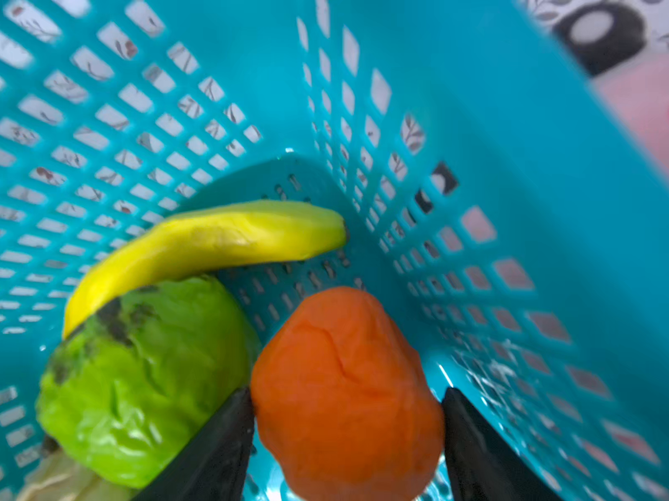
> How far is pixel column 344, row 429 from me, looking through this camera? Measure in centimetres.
7.4 cm.
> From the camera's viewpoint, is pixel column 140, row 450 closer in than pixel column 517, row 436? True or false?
true
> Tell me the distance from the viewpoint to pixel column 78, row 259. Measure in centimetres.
The depth is 14.3 cm.
